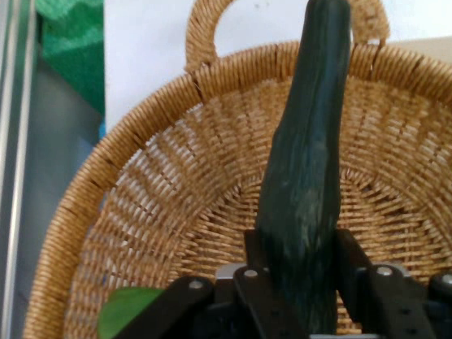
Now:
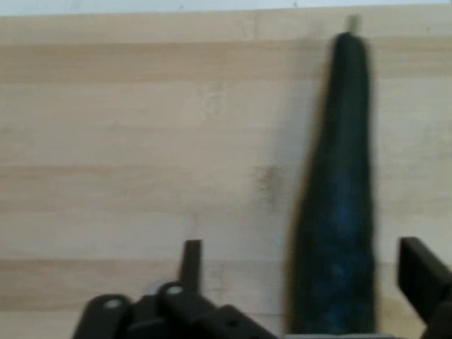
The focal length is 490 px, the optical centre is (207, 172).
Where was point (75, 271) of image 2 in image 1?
out of view
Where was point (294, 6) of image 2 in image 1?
out of view
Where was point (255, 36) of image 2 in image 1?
out of view
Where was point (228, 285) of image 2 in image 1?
out of view
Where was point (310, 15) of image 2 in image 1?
out of view
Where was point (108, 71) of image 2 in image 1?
out of view
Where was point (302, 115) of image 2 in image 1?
out of view
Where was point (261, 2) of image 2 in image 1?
out of view
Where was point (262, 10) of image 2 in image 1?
out of view
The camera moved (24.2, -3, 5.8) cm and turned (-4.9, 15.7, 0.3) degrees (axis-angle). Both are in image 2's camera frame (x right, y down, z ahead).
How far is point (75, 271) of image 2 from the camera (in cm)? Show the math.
Match in image 1: out of view, so can't triangulate
Depth ≈ 24.7 cm
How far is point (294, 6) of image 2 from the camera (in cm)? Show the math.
Match in image 1: out of view, so can't triangulate
Depth ≈ 29.5 cm
